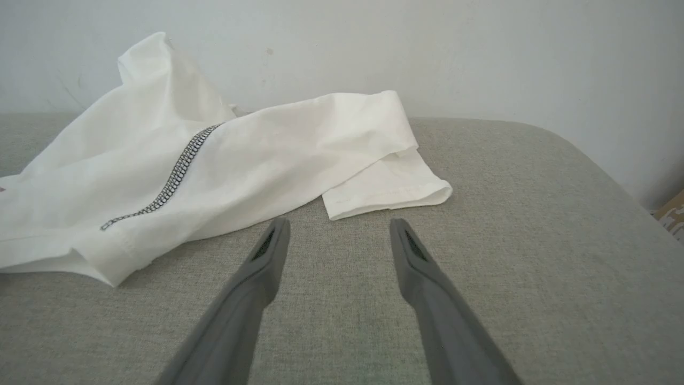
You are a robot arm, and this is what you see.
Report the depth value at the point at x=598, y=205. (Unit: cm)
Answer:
23.2
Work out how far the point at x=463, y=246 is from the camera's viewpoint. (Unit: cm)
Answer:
18.6
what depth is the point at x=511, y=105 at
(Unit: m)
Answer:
0.447
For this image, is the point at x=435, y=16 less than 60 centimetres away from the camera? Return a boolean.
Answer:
True
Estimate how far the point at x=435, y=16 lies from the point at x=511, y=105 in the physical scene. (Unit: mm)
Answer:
207
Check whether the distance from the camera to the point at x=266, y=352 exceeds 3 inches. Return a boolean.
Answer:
True
